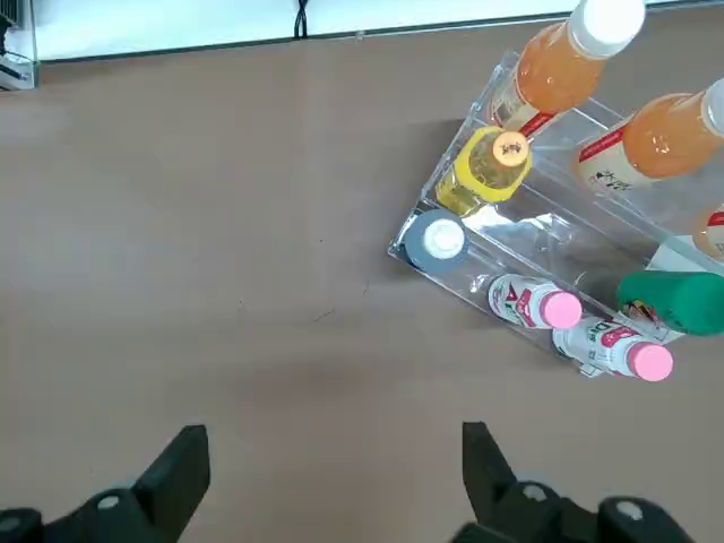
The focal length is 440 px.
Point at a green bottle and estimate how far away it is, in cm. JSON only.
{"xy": [682, 300], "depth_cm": 43.4}
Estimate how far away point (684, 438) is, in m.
0.65
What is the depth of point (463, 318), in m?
0.66
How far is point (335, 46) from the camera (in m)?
0.65
